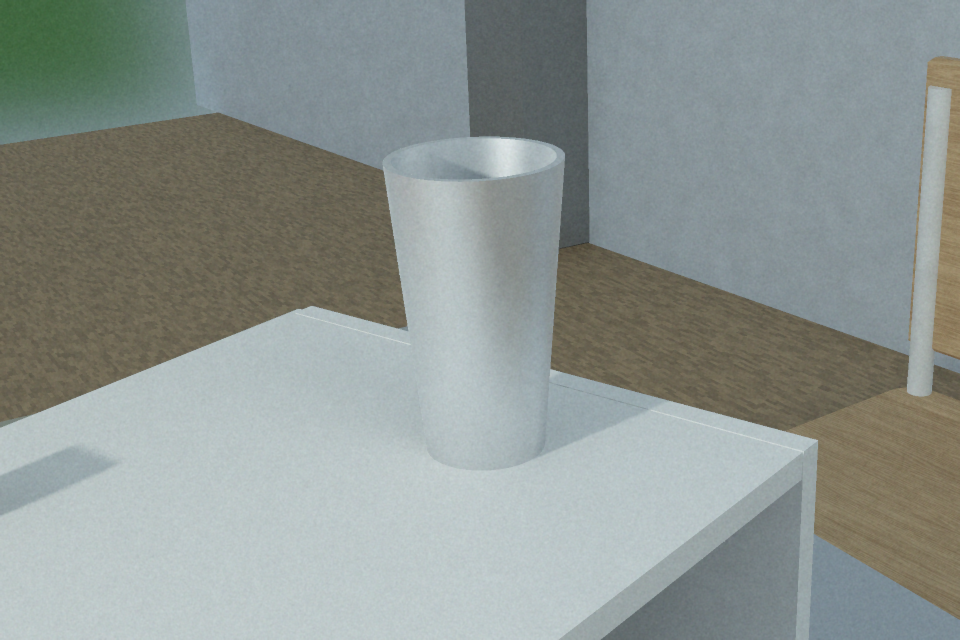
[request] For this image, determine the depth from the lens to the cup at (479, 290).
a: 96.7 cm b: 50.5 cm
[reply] b
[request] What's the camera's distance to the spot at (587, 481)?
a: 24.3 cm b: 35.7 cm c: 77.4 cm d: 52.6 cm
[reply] d
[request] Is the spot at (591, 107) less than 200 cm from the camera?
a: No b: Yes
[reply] a
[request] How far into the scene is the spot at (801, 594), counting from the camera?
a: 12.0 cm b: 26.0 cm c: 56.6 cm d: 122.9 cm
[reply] c
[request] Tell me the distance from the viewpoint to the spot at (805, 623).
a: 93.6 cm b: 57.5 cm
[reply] b
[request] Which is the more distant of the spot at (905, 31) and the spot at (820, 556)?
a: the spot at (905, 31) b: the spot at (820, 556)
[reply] a
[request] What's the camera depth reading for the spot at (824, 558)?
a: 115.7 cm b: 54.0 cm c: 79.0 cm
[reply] c
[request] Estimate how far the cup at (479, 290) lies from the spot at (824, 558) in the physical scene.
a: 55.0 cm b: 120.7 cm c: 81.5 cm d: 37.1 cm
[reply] d
